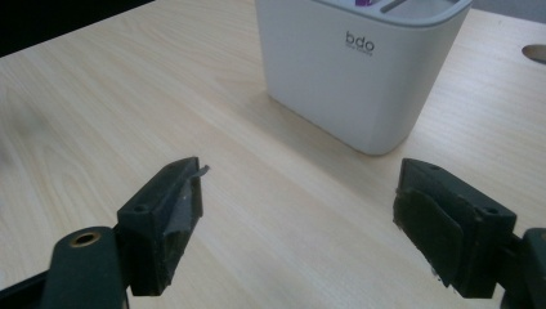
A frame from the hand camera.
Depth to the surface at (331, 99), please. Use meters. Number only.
0.221
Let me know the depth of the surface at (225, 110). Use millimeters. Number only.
285
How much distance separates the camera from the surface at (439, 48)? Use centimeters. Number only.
16.3
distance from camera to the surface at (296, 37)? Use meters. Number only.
0.209
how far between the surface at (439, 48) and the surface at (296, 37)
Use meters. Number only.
0.095
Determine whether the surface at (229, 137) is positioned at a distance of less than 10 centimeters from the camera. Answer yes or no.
No
